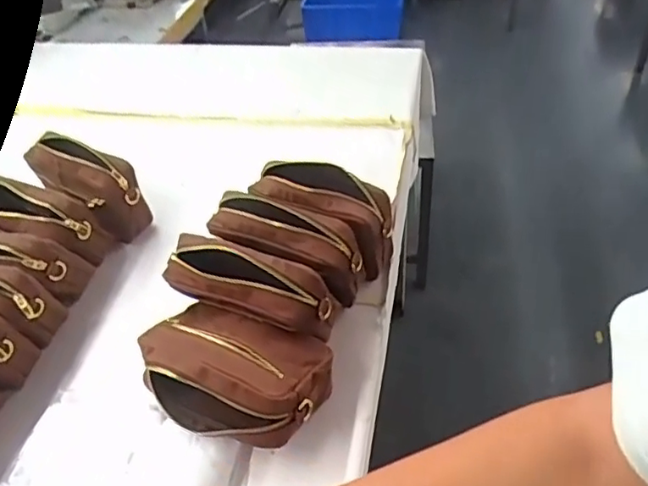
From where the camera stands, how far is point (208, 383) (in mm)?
569

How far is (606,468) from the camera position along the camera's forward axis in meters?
0.357

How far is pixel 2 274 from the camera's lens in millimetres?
662

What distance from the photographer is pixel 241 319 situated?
64.5cm

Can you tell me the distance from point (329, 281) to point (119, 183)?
1.086ft

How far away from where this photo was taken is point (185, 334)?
61.2 centimetres

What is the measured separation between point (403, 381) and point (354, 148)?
1249 mm

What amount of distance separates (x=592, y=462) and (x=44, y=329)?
0.602 meters

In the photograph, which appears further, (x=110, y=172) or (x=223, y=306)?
(x=110, y=172)

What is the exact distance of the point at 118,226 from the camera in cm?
82.7

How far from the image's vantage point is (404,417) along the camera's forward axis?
2.162 meters

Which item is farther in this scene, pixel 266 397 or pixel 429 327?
pixel 429 327

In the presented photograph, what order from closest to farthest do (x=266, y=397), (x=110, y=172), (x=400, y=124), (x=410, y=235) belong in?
(x=266, y=397) → (x=110, y=172) → (x=400, y=124) → (x=410, y=235)

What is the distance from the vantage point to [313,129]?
1057 millimetres

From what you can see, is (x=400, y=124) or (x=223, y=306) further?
(x=400, y=124)

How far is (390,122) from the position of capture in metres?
1.032

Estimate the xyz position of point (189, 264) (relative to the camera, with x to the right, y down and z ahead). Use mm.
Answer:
(-146, 23, 655)

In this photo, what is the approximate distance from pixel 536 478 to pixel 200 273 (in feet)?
1.307

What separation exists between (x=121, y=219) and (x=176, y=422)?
33.3cm

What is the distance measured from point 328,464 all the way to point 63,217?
1.447 feet

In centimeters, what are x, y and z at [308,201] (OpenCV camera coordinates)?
(-1.8, -4.9, 70.3)

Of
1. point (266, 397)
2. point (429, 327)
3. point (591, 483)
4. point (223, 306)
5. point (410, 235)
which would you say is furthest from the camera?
point (429, 327)

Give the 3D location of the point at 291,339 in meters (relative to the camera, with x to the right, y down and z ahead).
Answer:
(-0.034, 0.102, 0.633)
